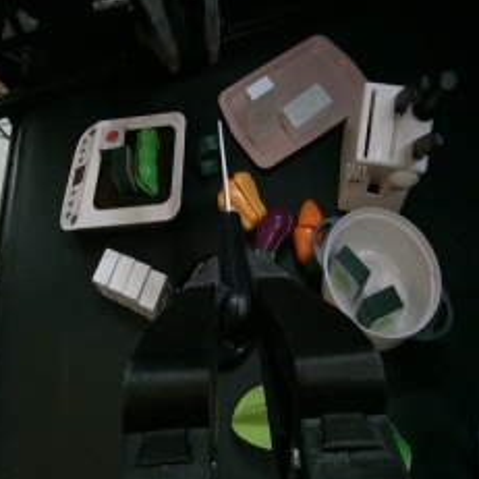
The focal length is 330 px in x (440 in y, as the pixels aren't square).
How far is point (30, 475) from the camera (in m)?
0.355
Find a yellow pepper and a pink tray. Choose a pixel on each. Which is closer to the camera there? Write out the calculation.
Yellow pepper: pixel (245, 200), depth ≈ 42.8 cm
Pink tray: pixel (316, 59), depth ≈ 57.5 cm
Depths: 42.8 < 57.5
Closer to the camera: yellow pepper
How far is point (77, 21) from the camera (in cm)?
67.7
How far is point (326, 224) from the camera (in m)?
0.396
